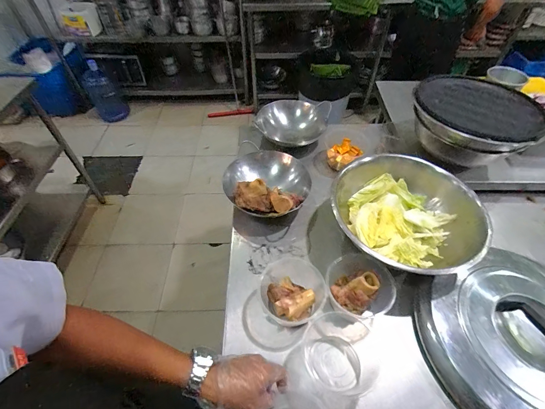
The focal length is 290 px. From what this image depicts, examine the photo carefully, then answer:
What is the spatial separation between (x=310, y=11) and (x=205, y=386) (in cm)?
222.4

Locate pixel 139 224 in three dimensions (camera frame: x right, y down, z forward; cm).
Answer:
(-85.9, 13.1, 185.8)

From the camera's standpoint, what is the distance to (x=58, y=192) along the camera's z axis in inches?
71.41

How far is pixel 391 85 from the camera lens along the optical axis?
4.139ft

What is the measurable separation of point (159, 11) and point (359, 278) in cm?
234.0

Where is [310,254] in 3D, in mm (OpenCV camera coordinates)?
(104, 136, 775)

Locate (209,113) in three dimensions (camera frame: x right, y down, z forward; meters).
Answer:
(-0.560, -0.811, 2.568)

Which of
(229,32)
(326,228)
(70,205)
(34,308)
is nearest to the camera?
(34,308)

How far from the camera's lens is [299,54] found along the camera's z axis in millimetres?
2226

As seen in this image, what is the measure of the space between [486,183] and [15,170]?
193.3 cm

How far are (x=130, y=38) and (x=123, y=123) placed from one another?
681 millimetres

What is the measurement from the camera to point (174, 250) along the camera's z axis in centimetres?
173.3

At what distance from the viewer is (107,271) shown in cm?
162.8

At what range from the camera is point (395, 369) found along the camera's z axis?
23.19 inches

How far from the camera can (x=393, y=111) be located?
128.7cm

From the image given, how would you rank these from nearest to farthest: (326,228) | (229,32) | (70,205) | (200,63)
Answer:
(326,228) < (70,205) < (229,32) < (200,63)

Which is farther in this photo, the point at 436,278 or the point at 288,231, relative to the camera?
the point at 288,231

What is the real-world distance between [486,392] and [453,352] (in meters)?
0.074

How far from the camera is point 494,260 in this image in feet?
2.338

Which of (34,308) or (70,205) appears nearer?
(34,308)

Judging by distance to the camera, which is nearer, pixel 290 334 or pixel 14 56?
pixel 290 334

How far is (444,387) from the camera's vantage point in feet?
1.826

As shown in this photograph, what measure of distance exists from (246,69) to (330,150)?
185.3 cm
